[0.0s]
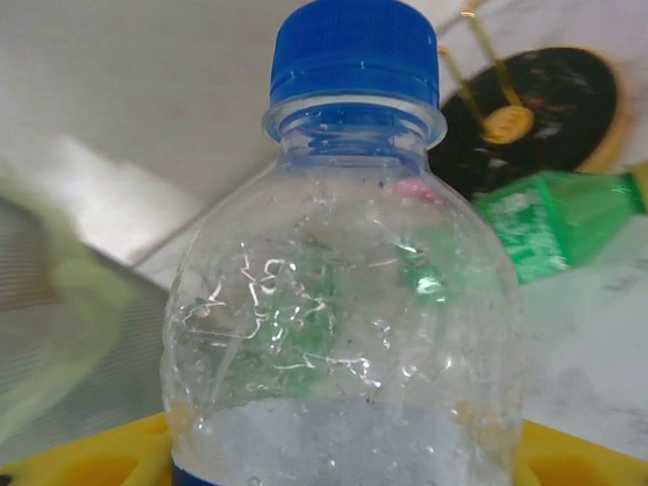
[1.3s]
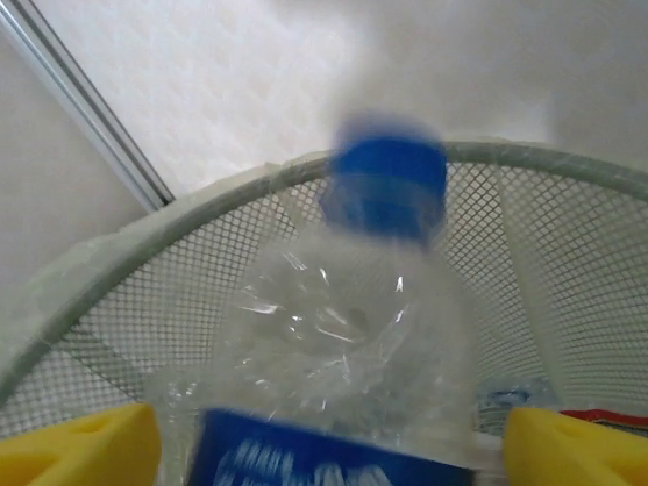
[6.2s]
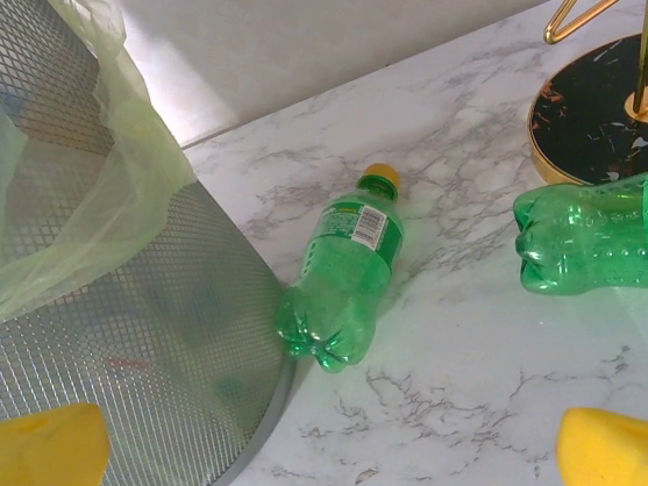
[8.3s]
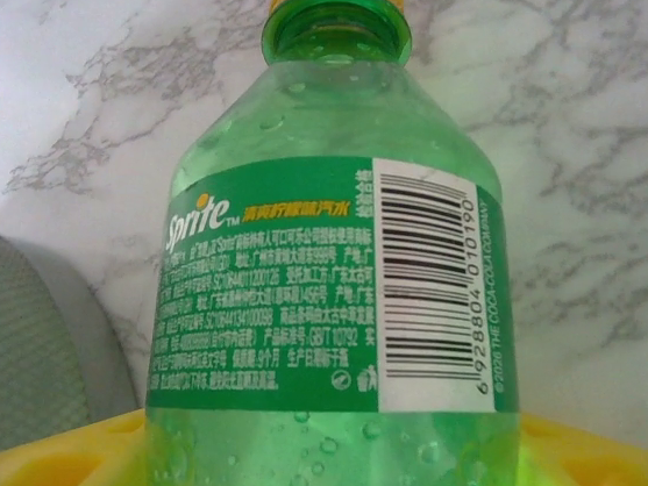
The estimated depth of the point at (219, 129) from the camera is 8.0 centimeters.
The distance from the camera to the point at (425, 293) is 6.5 centimeters.
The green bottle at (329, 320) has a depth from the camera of 6.1 centimeters.
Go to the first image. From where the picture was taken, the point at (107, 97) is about 50.0 centimeters away.
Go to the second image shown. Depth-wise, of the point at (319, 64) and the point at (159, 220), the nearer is the point at (159, 220).
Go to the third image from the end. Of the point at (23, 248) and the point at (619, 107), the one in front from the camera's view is the point at (619, 107).
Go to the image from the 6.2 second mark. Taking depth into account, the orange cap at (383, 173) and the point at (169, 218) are 17.6 centimeters apart.
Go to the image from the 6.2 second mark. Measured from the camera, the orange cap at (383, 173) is 34.5 centimeters away.
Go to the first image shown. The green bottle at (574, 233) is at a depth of 24.6 centimeters.
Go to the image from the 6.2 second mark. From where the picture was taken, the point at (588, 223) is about 22.7 centimeters away.
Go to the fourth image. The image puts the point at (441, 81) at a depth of 11.7 centimeters.
